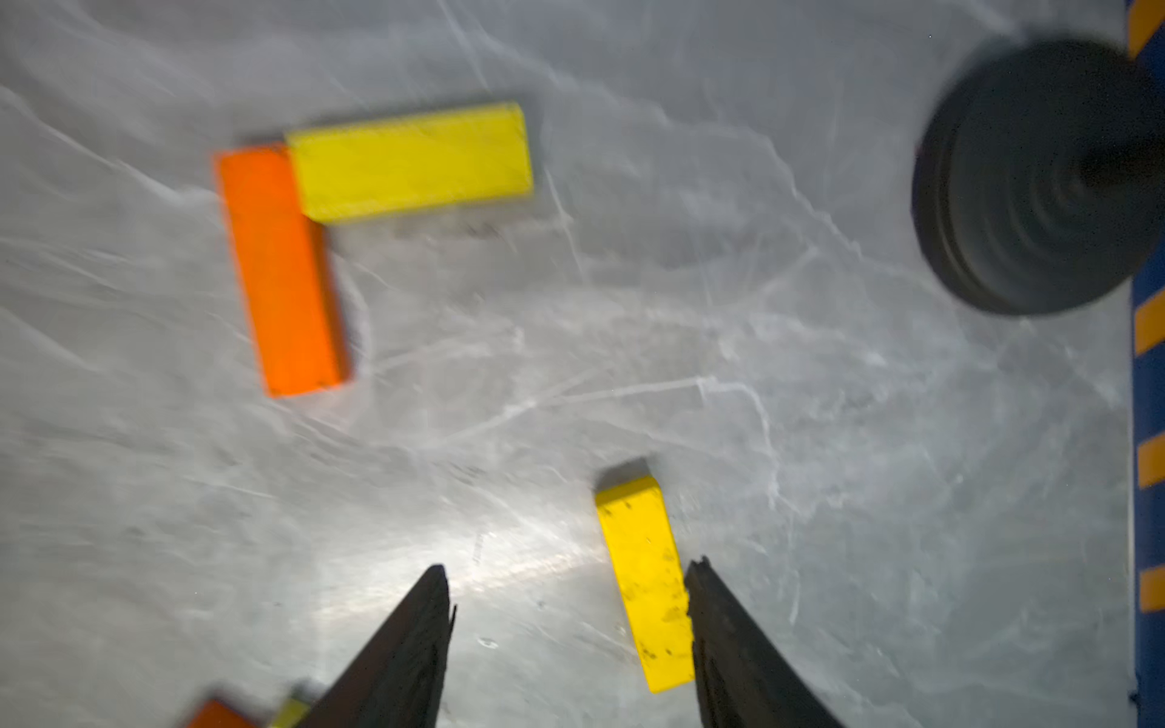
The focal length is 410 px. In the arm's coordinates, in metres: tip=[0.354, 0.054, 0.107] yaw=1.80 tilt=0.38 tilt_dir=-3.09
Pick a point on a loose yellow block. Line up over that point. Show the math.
Loose yellow block: pixel (647, 580)
Spot straight below the gripper: (558, 453)
Gap right in the picture: about 0.040 m
Gap up in the picture: about -0.052 m
Picture right, in the arm's axes = (cos(yaw), sin(yaw)) = (cos(1.80), sin(1.80)) = (-0.227, 0.974)
Picture up, in the arm's axes = (-sin(yaw), cos(yaw)) = (-0.974, -0.227)
Move = gap right * picture right + gap up * picture up = 0.040 * (-0.227, 0.974) + (-0.052) * (-0.974, -0.227) = (0.042, 0.051) m
Goal = tip + move = (0.354, 0.054) + (0.042, 0.051) = (0.396, 0.105) m
Distance to move = sqrt(0.042^2 + 0.051^2) = 0.066 m
Already lined up (within 0.02 m)? 0.066 >= 0.02, so no
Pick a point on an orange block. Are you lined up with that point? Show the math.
Orange block: pixel (280, 271)
Spot straight below the gripper: (558, 453)
Gap right in the picture: about -0.110 m
Gap up in the picture: about 0.075 m
Picture right, in the arm's axes = (cos(yaw), sin(yaw)) = (cos(1.80), sin(1.80)) = (-0.227, 0.974)
Picture up, in the arm's axes = (-sin(yaw), cos(yaw)) = (-0.974, -0.227)
Move = gap right * picture right + gap up * picture up = -0.110 * (-0.227, 0.974) + 0.075 * (-0.974, -0.227) = (-0.048, -0.124) m
Goal = tip + move = (0.354, 0.054) + (-0.048, -0.124) = (0.306, -0.070) m
Distance to move = sqrt((-0.048)^2 + (-0.124)^2) = 0.133 m
Lined up (within 0.02 m)? 0.133 >= 0.02, so no
